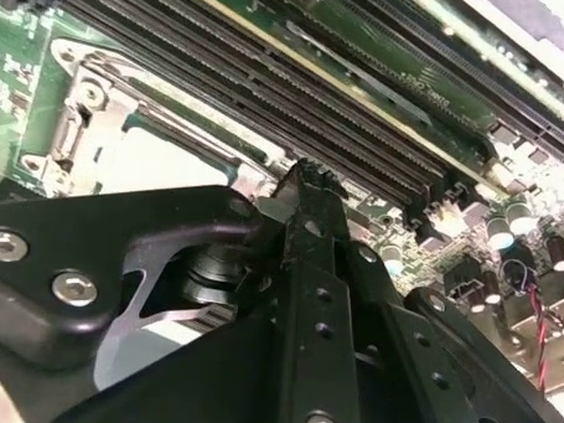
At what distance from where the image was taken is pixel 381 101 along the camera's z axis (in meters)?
0.126

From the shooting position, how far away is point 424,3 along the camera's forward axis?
66mm

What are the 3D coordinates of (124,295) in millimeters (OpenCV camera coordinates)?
(-29, 16, 91)

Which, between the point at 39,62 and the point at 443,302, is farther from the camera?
the point at 39,62

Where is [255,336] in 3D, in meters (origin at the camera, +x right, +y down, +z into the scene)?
(-0.004, 0.021, 0.082)

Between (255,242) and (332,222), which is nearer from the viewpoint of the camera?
(255,242)

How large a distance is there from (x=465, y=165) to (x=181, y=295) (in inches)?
3.10

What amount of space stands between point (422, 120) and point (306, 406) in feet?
0.303

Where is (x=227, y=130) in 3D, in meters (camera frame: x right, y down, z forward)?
(-0.019, -0.028, 0.170)

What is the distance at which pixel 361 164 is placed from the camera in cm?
17.0

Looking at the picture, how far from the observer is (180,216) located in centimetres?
9.6

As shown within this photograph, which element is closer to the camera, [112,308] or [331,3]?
[112,308]

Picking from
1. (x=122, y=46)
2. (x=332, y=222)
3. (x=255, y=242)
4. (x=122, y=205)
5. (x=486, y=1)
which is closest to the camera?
(x=486, y=1)

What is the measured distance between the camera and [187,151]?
0.553 ft

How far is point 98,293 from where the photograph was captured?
0.070 m

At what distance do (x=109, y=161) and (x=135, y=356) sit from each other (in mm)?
109

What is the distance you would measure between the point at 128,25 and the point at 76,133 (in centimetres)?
4.7

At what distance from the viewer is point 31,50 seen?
15.9 centimetres

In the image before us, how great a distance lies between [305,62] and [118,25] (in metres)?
0.065

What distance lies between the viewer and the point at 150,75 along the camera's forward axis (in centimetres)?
15.7

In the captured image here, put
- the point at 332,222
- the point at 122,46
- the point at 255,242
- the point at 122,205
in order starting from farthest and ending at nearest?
the point at 122,46
the point at 332,222
the point at 255,242
the point at 122,205

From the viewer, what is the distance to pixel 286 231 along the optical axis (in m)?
0.116

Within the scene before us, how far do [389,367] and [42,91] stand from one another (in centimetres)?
14.8
